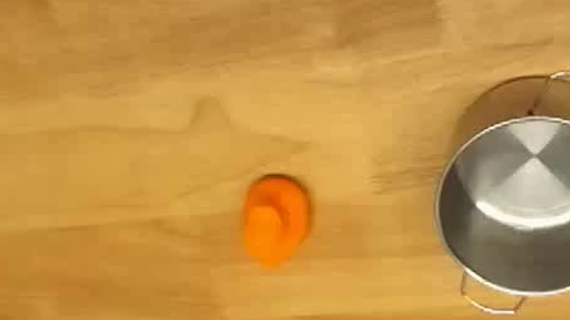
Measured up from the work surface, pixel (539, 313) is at 0.0in.
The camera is 18.3in above the work surface.
